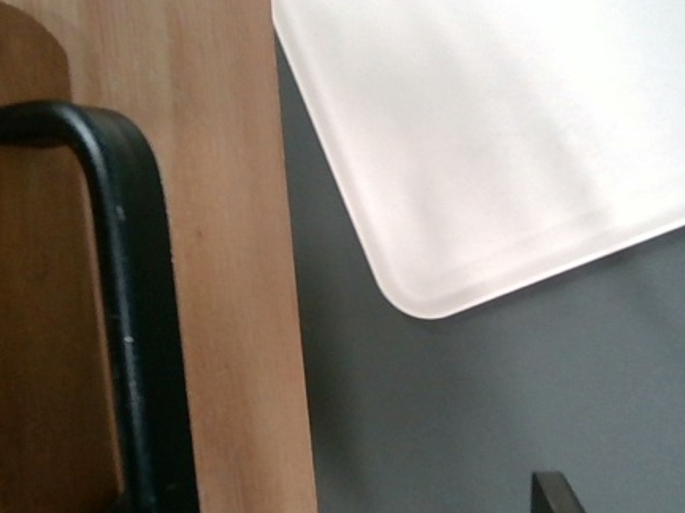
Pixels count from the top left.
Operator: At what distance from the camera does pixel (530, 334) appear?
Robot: Around 34.5 cm.
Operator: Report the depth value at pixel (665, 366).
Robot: Pixel (665, 366) sits about 31.2 cm away.
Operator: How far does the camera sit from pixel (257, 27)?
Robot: It's roughly 22.2 cm from the lens.
